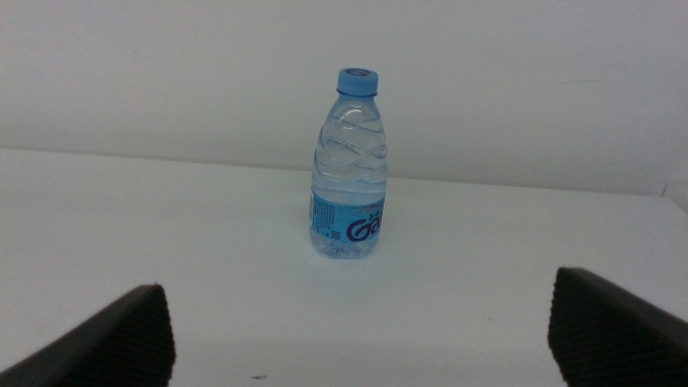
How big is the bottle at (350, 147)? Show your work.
True size ≈ 16.0 cm
Edge pixels: (345, 258), (355, 69)
Size in pixels = √((355 - 345)² + (258 - 69)²) = 189 px
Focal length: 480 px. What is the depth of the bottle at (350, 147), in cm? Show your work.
Depth = focal length · true size / size in pixels = 480 · 16.0 / 189 = 40.6 cm
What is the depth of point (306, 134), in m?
0.631
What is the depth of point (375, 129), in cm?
38.8
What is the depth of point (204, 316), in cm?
36.8
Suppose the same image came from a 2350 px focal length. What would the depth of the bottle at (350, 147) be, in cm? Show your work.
Depth = focal length · true size / size in pixels = 2350 · 16.0 / 189 = 198.9 cm
